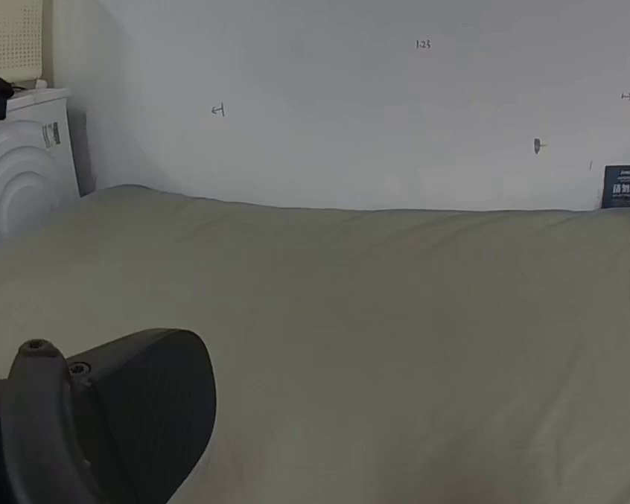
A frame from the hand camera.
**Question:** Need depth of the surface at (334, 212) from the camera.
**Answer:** 116.7 cm.

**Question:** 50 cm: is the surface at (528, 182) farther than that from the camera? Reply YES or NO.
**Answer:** YES.

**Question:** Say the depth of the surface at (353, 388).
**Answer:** 58.9 cm.

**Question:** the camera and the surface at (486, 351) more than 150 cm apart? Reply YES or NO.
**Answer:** NO.

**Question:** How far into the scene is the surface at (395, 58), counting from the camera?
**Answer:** 104.7 cm.

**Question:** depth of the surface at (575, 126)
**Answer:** 97.7 cm.

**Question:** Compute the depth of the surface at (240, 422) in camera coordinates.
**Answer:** 54.9 cm.

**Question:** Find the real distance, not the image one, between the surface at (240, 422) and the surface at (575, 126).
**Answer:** 108.2 cm.

